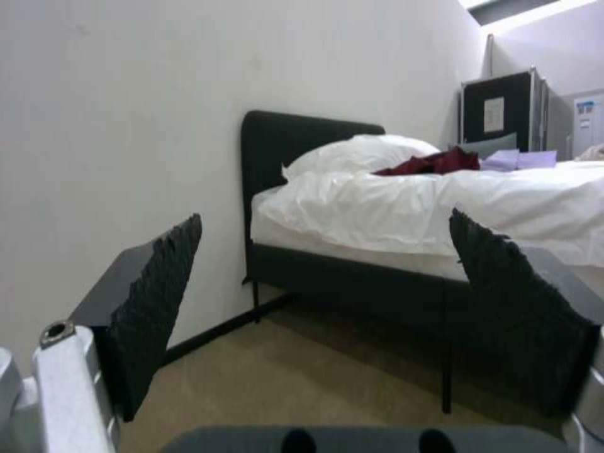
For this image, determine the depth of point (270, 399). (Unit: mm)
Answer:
1031
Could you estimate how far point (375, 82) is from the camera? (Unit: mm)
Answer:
2296
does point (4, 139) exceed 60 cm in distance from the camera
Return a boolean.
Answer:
true
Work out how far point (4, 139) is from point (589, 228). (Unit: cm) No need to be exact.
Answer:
151
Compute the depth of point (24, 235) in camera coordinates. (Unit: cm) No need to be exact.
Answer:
93
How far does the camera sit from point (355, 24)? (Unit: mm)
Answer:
2079
